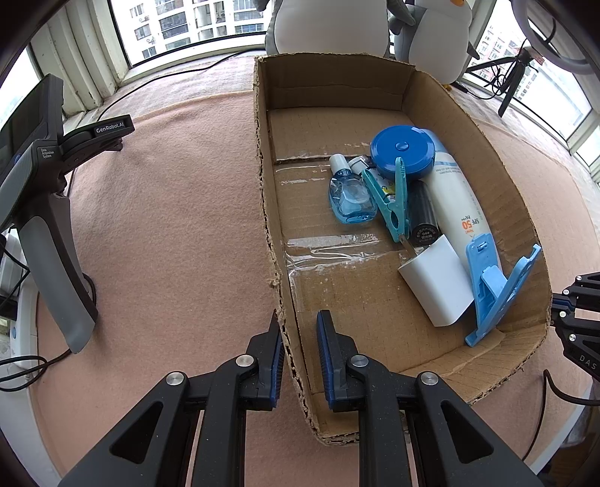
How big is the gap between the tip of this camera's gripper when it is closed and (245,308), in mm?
35

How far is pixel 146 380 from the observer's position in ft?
0.38

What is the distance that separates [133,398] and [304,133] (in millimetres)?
255

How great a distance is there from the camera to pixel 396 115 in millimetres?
205

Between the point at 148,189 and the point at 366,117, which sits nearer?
the point at 148,189

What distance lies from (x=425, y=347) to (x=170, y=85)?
1.443 ft

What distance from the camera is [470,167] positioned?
147 mm

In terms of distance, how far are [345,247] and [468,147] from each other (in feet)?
0.47

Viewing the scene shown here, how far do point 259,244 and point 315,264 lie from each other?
4.0 centimetres

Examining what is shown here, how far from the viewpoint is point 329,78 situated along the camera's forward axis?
17.3cm

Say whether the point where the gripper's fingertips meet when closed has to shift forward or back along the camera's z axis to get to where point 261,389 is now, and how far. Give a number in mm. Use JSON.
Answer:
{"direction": "back", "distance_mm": 62}

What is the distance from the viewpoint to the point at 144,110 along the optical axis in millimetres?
216

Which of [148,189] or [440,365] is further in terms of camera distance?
[148,189]

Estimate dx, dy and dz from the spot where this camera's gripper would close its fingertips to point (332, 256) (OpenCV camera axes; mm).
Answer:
(20, -34, 16)

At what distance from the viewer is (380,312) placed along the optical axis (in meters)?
0.13

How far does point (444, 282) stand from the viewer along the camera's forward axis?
116 millimetres

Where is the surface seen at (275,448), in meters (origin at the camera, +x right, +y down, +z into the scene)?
(-0.016, 0.120, 0.107)

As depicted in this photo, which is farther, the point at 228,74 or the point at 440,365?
the point at 228,74

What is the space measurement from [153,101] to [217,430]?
0.37 metres

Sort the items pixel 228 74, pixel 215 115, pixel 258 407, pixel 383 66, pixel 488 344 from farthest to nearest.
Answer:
pixel 228 74 > pixel 215 115 > pixel 383 66 > pixel 488 344 > pixel 258 407

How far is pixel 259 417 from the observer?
0.376 feet

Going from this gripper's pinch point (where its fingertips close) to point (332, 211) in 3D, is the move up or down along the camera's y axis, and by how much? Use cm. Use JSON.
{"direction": "up", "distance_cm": 6.6}

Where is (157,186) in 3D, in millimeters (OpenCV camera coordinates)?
(-126, -61, 167)

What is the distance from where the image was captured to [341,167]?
6.14 inches

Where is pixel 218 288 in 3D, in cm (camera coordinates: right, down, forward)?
(-5.4, 2.1, 14.1)

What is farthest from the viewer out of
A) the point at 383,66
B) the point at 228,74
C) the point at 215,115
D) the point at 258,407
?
the point at 228,74

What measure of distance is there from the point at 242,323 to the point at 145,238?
10.3 centimetres
